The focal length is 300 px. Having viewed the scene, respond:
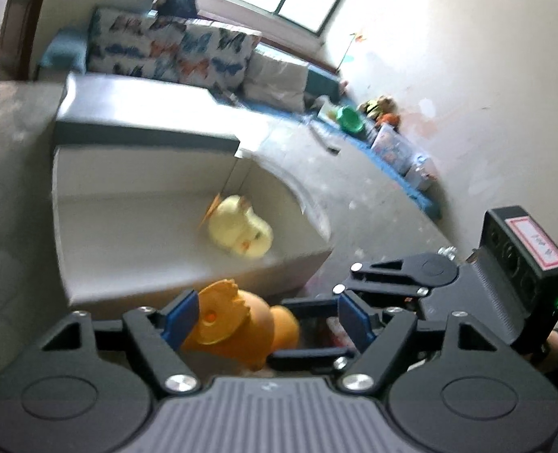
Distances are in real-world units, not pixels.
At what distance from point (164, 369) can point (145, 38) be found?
1955 mm

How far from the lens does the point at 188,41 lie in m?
1.611

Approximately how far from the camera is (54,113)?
1.236 feet

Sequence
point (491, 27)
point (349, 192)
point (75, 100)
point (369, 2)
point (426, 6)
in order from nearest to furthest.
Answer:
point (75, 100), point (349, 192), point (491, 27), point (426, 6), point (369, 2)

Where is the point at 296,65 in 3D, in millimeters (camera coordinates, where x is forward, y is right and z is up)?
(2190, 145, 1296)

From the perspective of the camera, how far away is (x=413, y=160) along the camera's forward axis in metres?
2.188

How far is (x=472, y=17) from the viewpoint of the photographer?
1716 mm

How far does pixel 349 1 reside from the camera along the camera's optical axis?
2641 millimetres

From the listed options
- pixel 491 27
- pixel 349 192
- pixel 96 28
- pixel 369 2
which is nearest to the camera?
pixel 349 192

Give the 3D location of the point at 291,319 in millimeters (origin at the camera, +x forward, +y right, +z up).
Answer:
(186, 8, -59)

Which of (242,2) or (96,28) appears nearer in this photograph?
(96,28)

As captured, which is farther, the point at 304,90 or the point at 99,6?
the point at 304,90

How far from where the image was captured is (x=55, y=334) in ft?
0.225

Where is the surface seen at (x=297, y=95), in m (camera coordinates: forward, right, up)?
(2.290, 0.153, 1.059)

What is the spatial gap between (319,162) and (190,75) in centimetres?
147.6

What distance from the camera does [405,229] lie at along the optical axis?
0.661 meters

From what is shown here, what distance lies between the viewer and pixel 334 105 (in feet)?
8.792

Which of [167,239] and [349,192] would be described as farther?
[349,192]

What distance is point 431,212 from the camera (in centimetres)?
210.3

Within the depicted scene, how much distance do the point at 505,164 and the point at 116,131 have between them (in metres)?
2.461

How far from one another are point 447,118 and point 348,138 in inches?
35.14

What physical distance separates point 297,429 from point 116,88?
490 mm

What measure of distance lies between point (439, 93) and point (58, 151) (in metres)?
2.694
